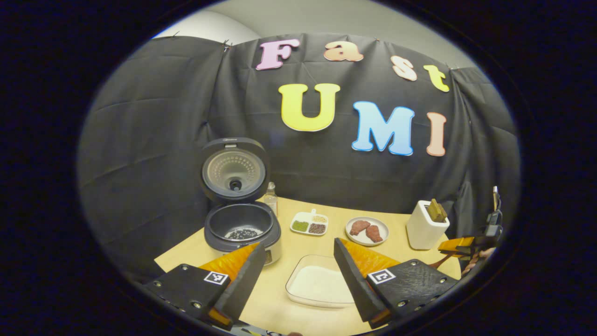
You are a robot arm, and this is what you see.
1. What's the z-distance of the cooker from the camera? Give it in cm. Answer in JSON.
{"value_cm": 52.7}
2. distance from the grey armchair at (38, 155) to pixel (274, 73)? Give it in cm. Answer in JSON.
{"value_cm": null}
